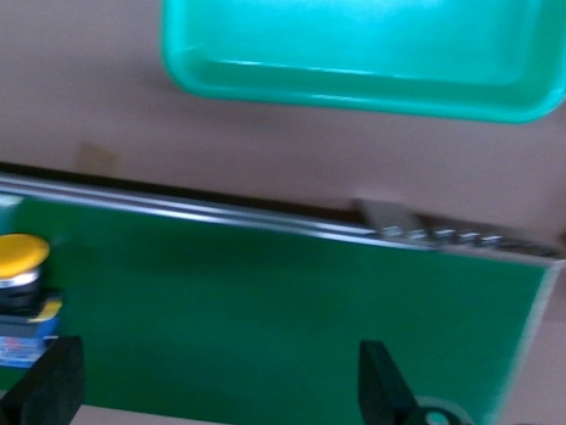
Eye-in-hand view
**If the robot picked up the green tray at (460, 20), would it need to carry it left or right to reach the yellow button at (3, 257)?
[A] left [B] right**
A

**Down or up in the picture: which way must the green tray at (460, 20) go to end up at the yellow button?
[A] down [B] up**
A

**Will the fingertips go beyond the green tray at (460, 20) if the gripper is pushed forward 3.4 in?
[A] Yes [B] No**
B

